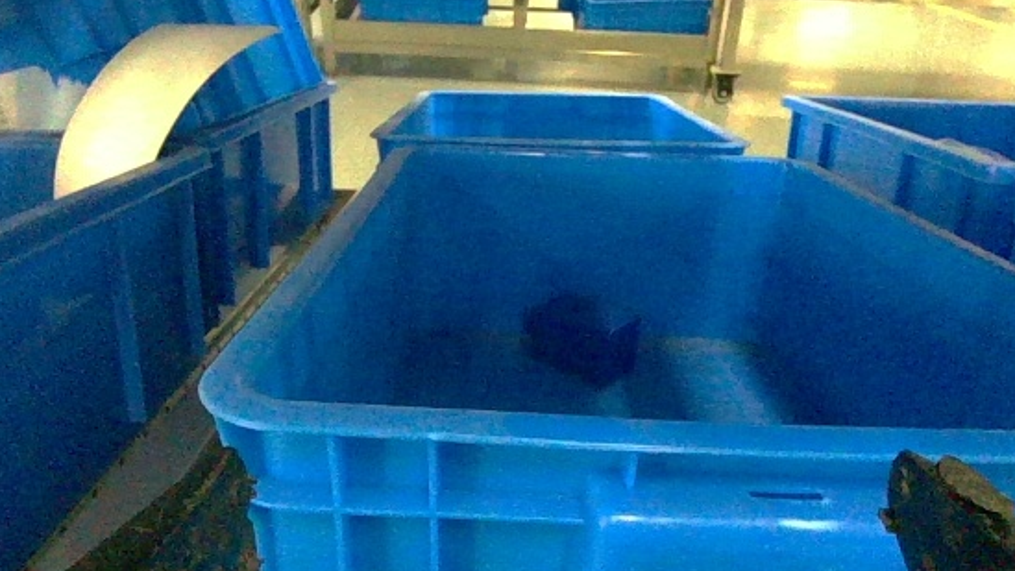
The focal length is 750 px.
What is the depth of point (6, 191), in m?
0.543
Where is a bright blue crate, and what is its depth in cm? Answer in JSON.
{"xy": [513, 121], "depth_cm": 99.7}
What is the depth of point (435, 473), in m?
0.191
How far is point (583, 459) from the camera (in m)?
0.191
